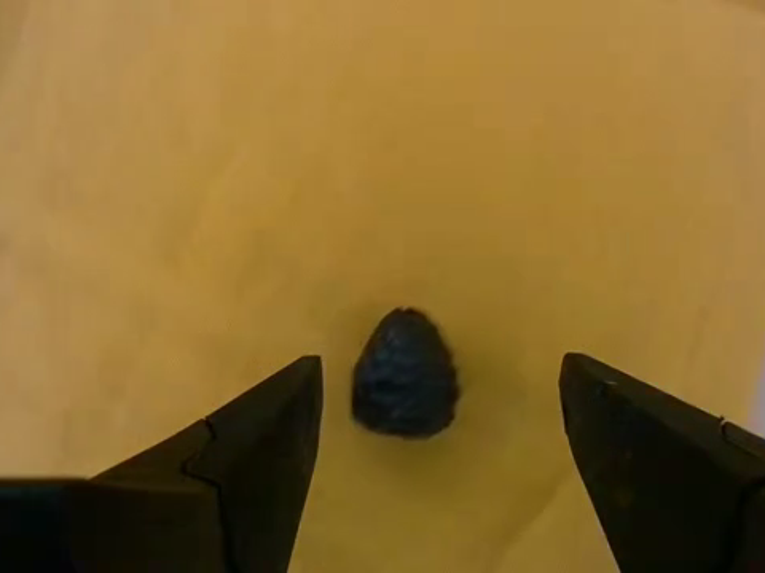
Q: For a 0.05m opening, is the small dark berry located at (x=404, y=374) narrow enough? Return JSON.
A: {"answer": true}
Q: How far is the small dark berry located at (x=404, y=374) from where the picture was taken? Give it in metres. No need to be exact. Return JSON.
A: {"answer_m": 0.11}
